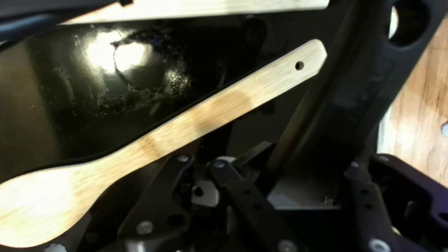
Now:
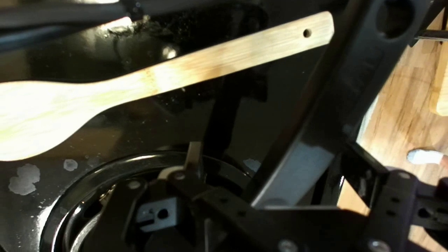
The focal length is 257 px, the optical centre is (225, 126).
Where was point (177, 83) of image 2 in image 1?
[179, 143]
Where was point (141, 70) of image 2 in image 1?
[140, 139]
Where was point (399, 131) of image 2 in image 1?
[428, 106]
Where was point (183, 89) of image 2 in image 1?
[186, 145]
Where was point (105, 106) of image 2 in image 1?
[114, 179]
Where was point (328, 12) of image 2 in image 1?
[318, 39]
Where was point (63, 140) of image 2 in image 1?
[80, 217]
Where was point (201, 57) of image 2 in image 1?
[196, 114]
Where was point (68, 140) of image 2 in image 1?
[85, 215]
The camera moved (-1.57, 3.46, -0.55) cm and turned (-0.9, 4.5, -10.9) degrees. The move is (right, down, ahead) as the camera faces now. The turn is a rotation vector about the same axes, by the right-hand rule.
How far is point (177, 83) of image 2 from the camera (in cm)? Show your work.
In image 1: (179, 143)
Lens distortion: small
Corrected for the turn = (179, 143) rotated by (0.9, -4.5, 10.9) degrees = (156, 128)
Parallax in y = 128 - 83 = 45 px
Pixels from centre = 128 - 126 = 2 px
Depth = (focal length * move down - pixels from centre * move ahead) / parallax = (257 * 3.46 - 2 * (-0.55)) / 45 = (889.22 - (-1.1)) / 45 = 890.32 / 45 = 19.8 cm
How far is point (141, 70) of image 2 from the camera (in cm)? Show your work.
In image 1: (140, 139)
Lens distortion: small
Corrected for the turn = (140, 139) rotated by (0.9, -4.5, 10.9) degrees = (117, 117)
Parallax in y = 117 - 70 = 47 px
Pixels from centre = 117 - 126 = -9 px
Depth = (focal length * move down - pixels from centre * move ahead) / parallax = (257 * 3.46 - (-9) * (-0.55)) / 47 = (889.22 - 4.95) / 47 = 884.27 / 47 = 18.8 cm
